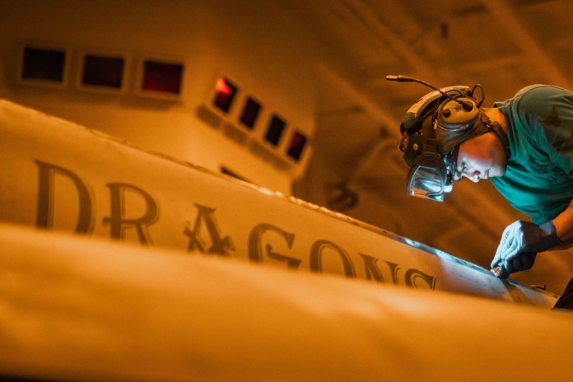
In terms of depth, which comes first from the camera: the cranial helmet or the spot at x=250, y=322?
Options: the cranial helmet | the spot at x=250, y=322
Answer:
the spot at x=250, y=322
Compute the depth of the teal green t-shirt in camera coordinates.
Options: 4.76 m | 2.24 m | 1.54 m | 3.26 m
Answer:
3.26 m
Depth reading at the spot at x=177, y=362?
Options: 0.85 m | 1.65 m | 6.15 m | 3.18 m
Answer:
1.65 m
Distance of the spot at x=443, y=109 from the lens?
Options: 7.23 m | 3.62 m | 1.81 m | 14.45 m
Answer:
3.62 m
